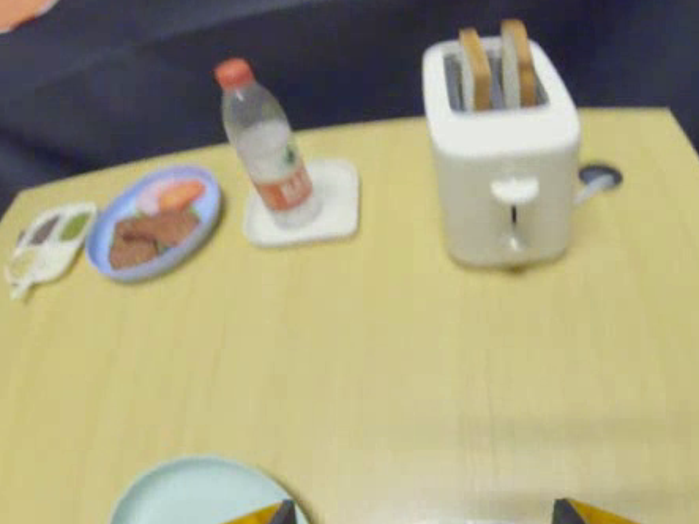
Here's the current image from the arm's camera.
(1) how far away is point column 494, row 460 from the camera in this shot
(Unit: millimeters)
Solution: 346 mm.
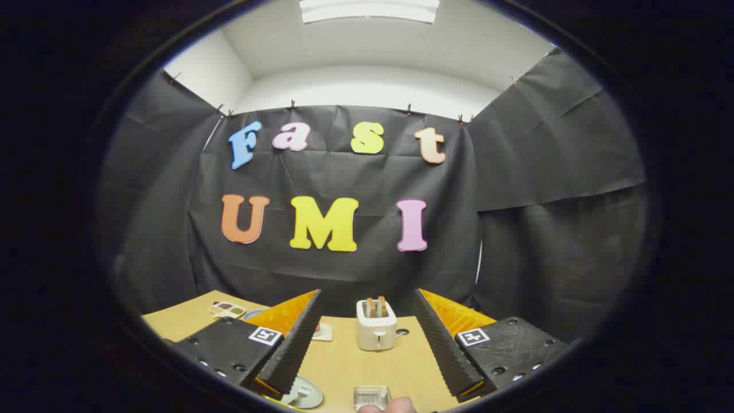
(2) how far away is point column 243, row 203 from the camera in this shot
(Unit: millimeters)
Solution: 857 mm.
